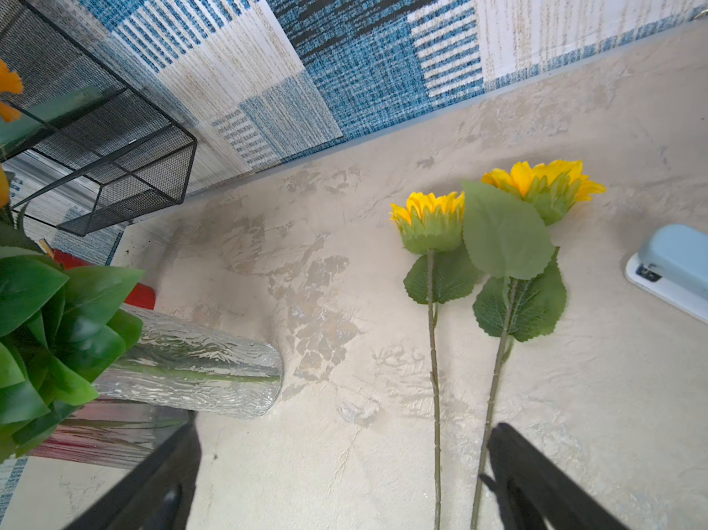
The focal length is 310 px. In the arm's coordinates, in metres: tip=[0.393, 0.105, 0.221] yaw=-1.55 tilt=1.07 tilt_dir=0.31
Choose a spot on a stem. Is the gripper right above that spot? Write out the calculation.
Stem: pixel (512, 293)
Where the gripper would land: (462, 458)
Error right in the image ~ 0.066 m
Error up in the image ~ 0.116 m
Image right, in the arm's axes = (cos(yaw), sin(yaw)) = (cos(-1.55), sin(-1.55)) = (0.021, -1.000)
Image up, in the arm's axes = (-sin(yaw), cos(yaw)) = (1.000, 0.021)
Move = error right * image right + error up * image up = 0.066 * (0.021, -1.000) + 0.116 * (1.000, 0.021) = (0.117, -0.064) m
Target = tip + move = (0.393, 0.105) + (0.117, -0.064) = (0.510, 0.041) m
Distance to move = sqrt(0.117**2 + (-0.064)**2) = 0.133 m
Lined up (within 0.02 m)? 0.133 >= 0.02, so no
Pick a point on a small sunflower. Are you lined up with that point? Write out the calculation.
Small sunflower: pixel (430, 219)
Where the gripper would land: (462, 458)
Error right in the image ~ 0.015 m, after correcting for the viewing angle (in raw pixels, the point is left of the landing spot)
Error up in the image ~ 0.179 m
Image right, in the arm's axes = (cos(yaw), sin(yaw)) = (cos(-1.55), sin(-1.55)) = (0.021, -1.000)
Image up, in the arm's axes = (-sin(yaw), cos(yaw)) = (1.000, 0.021)
Move = error right * image right + error up * image up = 0.015 * (0.021, -1.000) + 0.179 * (1.000, 0.021) = (0.179, -0.011) m
Target = tip + move = (0.393, 0.105) + (0.179, -0.011) = (0.572, 0.094) m
Distance to move = sqrt(0.179**2 + (-0.011)**2) = 0.179 m
Lined up (within 0.02 m)? 0.179 >= 0.02, so no
